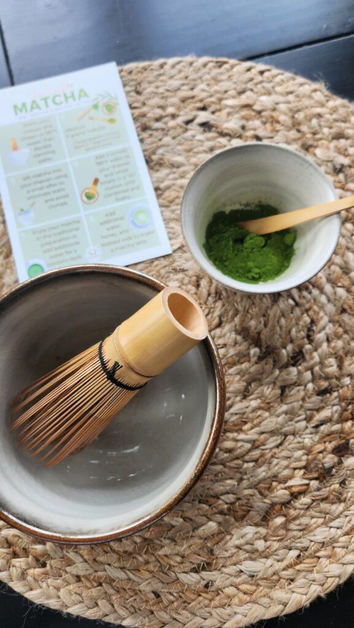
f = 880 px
width (the small ceramic bowl at [263, 186]) = 3 inches.
true length of the bamboo matcha whisk at [106, 376] = 4 inches.
measured depth of the small ceramic bowl at [263, 186] = 20 inches.
